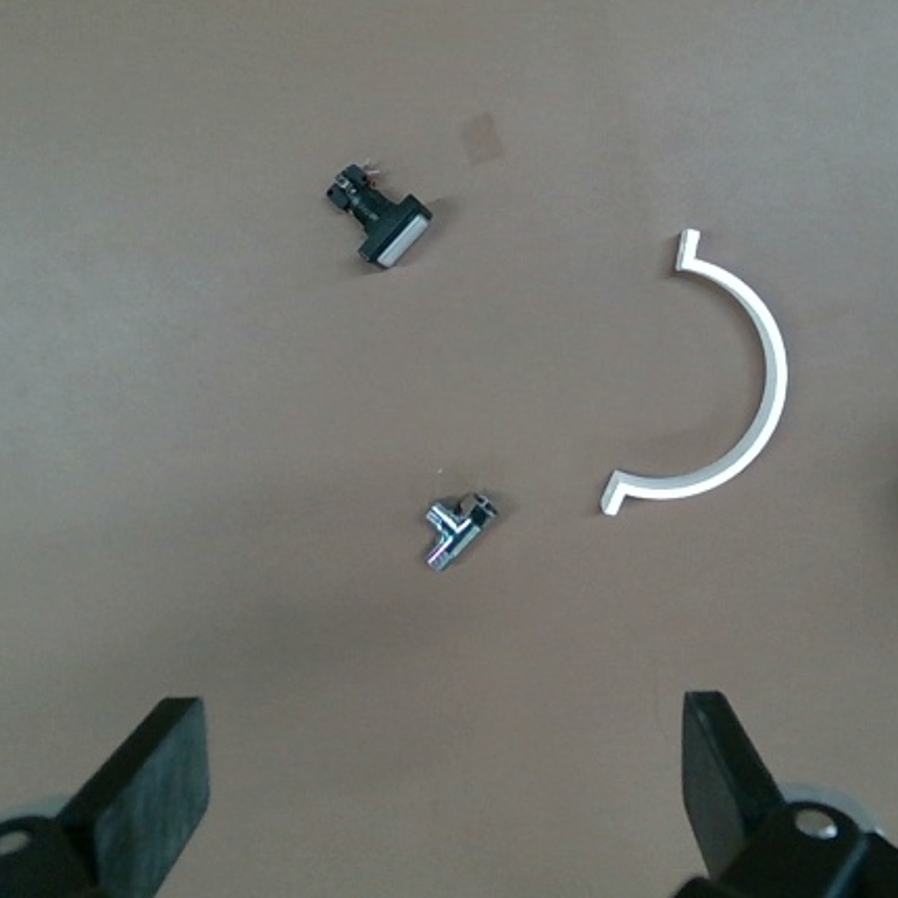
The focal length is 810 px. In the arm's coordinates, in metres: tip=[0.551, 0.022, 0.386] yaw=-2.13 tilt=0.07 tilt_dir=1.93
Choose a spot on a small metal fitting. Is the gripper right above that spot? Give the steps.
Small metal fitting: at (463, 517)
Where the gripper would land: (510, 415)
Gap right in the picture ≈ -0.033 m
Gap up in the picture ≈ -0.068 m
Picture right, in the arm's axes = (cos(yaw), sin(yaw)) = (cos(-2.13), sin(-2.13)) = (-0.531, -0.848)
Picture up, in the arm's axes = (-sin(yaw), cos(yaw)) = (0.848, -0.531)
Move = gap right × picture right + gap up × picture up = -0.033 × (-0.531, -0.848) + (-0.068) × (0.848, -0.531) = (-0.040, 0.064) m
Target = tip + move = (0.551, 0.022) + (-0.040, 0.064) = (0.511, 0.086) m
Distance to move = √((-0.040)² + 0.064²) = 0.075 m
Lined up (within 0.02 m)? 0.075 ≥ 0.02, so no
